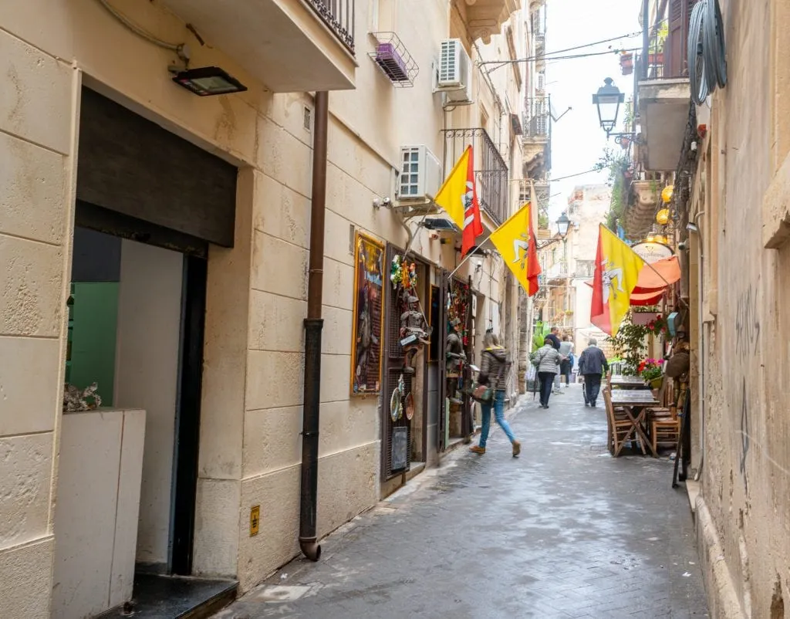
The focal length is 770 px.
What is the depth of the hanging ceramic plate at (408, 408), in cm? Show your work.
Edge pixels: (409, 392), (409, 420)
True size ≈ 36.6 cm
Apparent size = 420 − 392 = 28 px
Distance = focal length × true size ÷ apparent size = 770 × 36.6 ÷ 28 = 1006.5 cm
